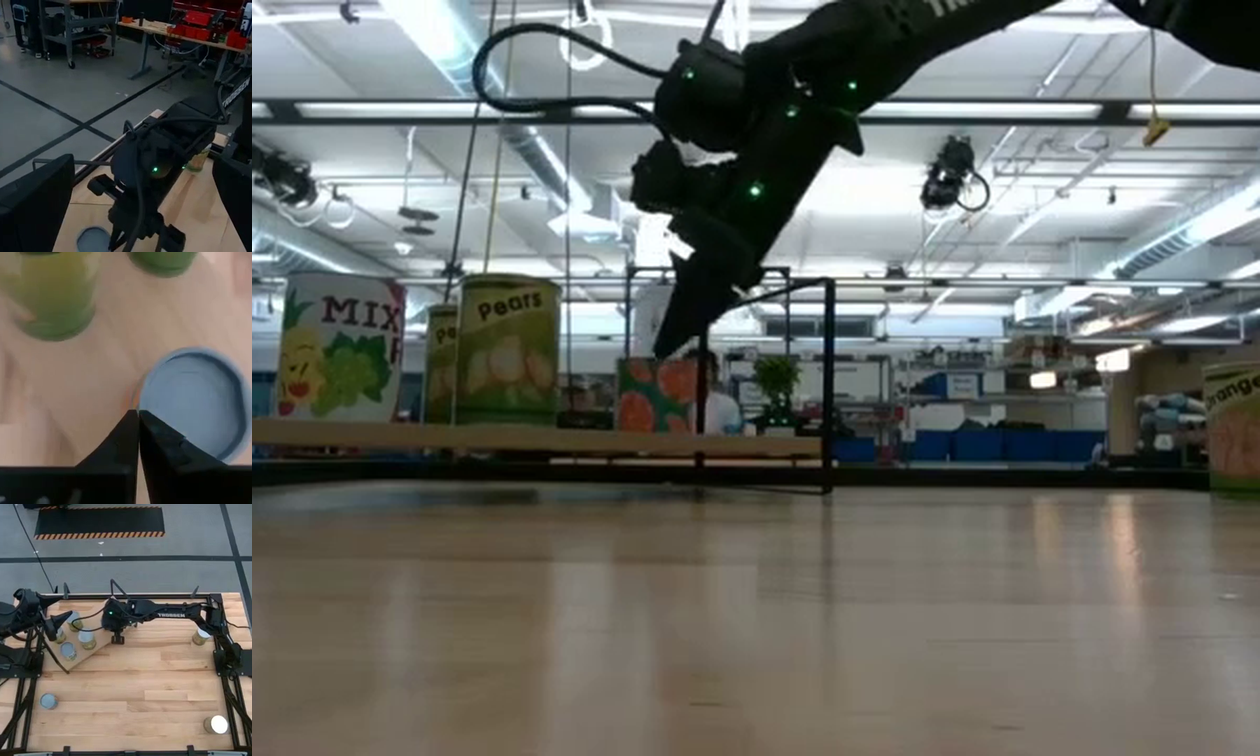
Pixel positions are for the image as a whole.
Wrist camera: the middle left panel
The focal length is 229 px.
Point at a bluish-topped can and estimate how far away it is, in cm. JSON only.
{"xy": [197, 403], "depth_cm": 14.0}
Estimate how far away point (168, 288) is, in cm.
19.9
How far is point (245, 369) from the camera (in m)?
0.20
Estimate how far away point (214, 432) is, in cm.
13.9
